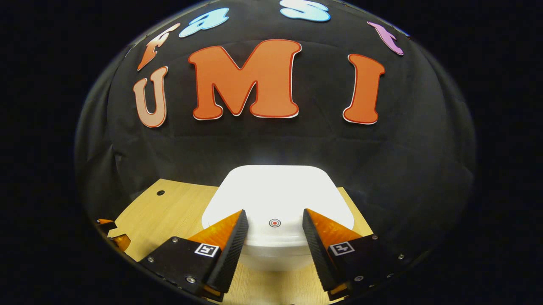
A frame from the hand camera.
The camera sees the spot at pixel <272, 97> at a depth of 35.2 centimetres.
The camera's distance to the spot at pixel <283, 137> comes out to 43.6 centimetres.
Measured from the camera, the spot at pixel <173, 181> sits behind the spot at pixel <170, 212> by 21.5 centimetres.
